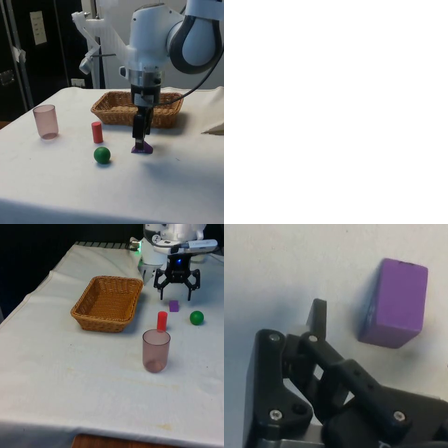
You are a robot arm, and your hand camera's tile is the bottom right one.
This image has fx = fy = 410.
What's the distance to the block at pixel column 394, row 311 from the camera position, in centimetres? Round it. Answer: roughly 24 cm
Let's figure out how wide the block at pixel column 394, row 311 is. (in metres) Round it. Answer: roughly 0.03 m
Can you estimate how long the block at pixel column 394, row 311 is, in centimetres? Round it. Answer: roughly 6 cm
